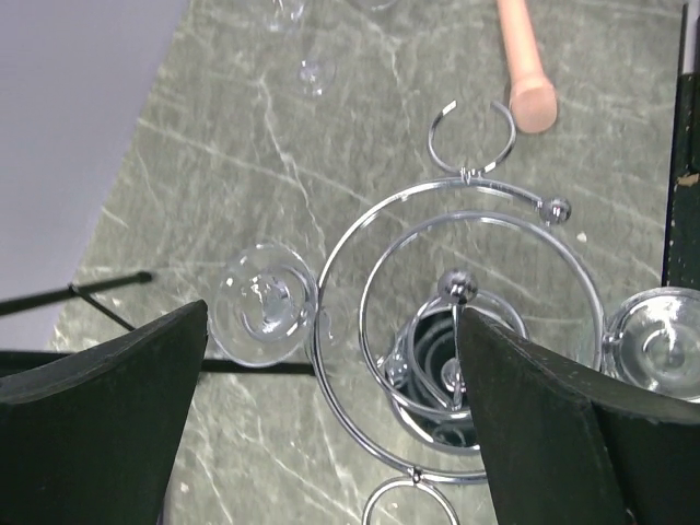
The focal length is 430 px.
the tabletop at (x=219, y=142) distance to camera (inches) = 23.6
the spot at (x=183, y=342) camera range (inches) = 5.1
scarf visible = No.
dist the spot at (x=648, y=85) to the spot at (x=65, y=176) (inches) = 28.5
